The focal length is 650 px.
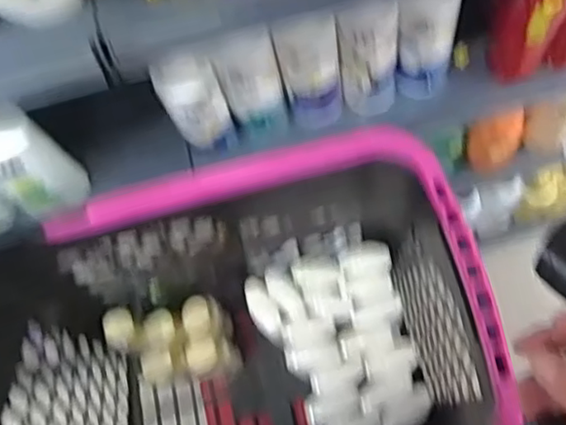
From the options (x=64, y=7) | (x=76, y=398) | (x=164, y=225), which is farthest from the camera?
(x=76, y=398)

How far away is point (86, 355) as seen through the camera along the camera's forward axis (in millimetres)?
1017

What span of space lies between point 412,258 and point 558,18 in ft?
1.231

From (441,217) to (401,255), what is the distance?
0.251 metres

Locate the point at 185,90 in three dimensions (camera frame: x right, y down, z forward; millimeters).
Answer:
(-109, -138, 738)

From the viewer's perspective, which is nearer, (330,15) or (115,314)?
(330,15)

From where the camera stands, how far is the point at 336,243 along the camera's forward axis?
1.005 meters

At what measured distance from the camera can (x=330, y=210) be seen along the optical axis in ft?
3.313

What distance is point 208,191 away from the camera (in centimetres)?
80.5

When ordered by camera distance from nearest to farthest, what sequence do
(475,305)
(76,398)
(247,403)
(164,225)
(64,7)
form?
(64,7) → (475,305) → (164,225) → (76,398) → (247,403)

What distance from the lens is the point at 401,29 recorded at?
76.0 centimetres

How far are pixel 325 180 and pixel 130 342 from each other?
0.378 m

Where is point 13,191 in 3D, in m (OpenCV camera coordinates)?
(-0.316, -0.028, 0.808)

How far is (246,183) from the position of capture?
80.8cm

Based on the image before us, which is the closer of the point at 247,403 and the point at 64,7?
the point at 64,7

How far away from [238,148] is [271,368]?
0.405 m

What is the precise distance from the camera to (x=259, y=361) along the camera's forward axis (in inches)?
43.98

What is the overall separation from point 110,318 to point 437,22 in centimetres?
63.2

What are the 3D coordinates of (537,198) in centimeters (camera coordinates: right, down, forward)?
(53.5, -2.8, 133.5)

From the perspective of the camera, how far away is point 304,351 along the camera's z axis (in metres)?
0.982

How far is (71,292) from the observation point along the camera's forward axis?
0.981 meters

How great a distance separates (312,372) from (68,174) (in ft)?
1.435

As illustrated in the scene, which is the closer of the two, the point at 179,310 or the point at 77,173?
the point at 77,173
